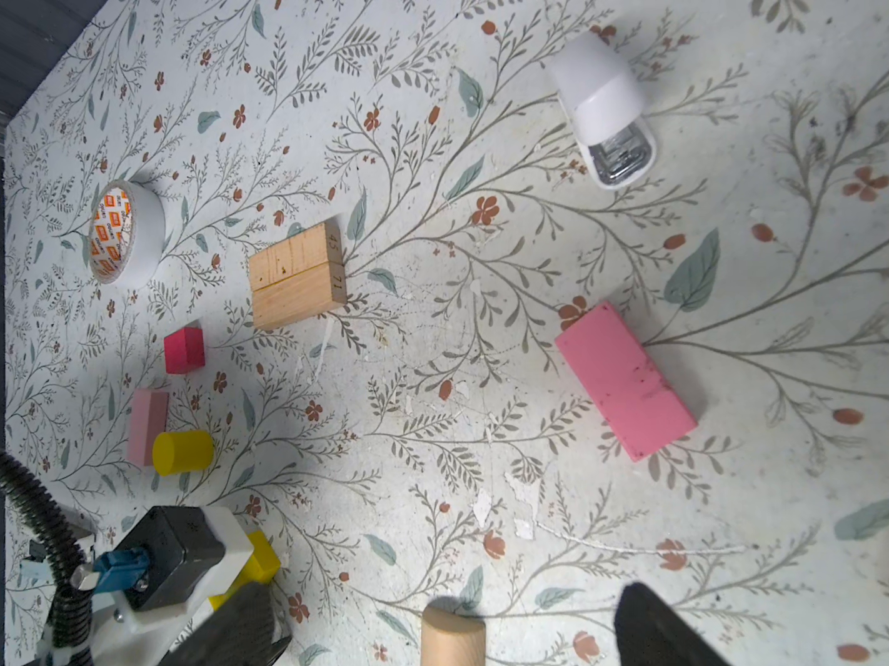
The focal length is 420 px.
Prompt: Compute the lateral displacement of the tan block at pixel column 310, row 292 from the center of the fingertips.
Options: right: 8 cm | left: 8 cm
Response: left: 8 cm

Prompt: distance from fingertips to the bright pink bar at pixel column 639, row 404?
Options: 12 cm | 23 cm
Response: 12 cm

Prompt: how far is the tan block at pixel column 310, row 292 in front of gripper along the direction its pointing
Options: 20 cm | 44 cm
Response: 20 cm

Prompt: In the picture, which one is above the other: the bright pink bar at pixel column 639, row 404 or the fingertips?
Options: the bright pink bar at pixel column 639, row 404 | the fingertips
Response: the bright pink bar at pixel column 639, row 404

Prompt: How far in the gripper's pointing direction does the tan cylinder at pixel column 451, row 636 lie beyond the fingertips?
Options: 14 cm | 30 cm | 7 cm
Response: 7 cm

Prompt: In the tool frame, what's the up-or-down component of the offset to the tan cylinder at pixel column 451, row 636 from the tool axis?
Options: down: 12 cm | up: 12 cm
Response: down: 12 cm

